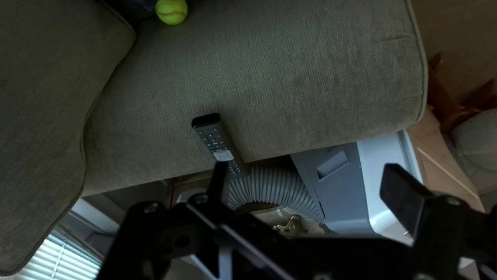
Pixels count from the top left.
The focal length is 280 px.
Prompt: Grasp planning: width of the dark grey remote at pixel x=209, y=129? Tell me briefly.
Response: Best guess: 4.3 centimetres.

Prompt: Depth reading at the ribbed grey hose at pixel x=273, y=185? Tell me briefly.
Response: About 82.9 centimetres from the camera.

